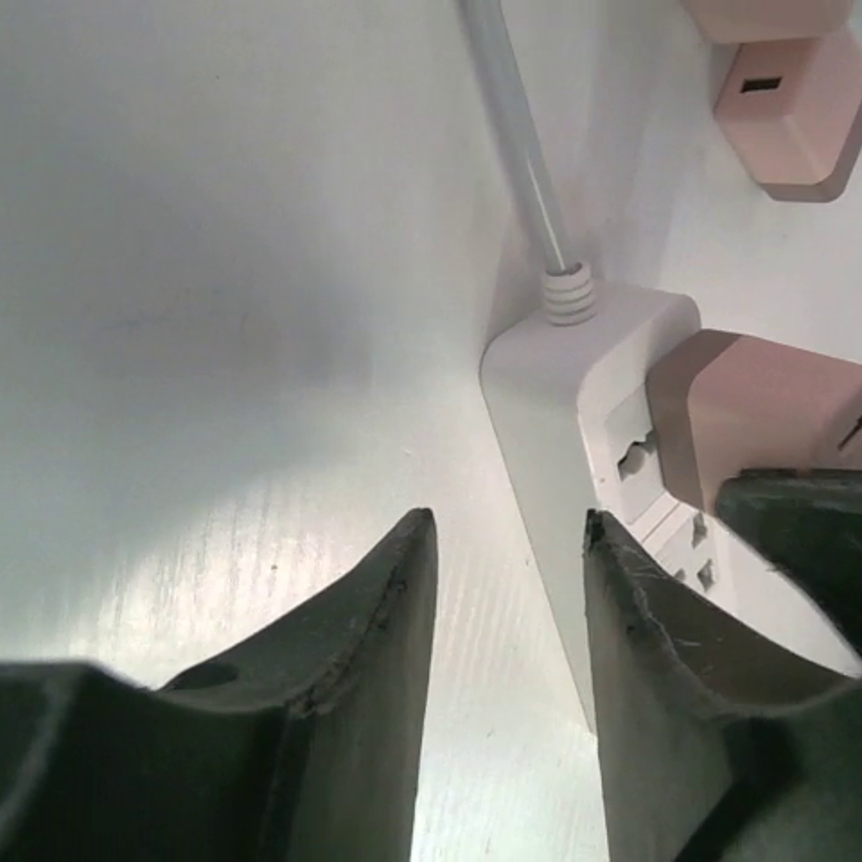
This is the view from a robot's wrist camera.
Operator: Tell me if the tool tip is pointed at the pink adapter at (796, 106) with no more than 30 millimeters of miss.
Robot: no
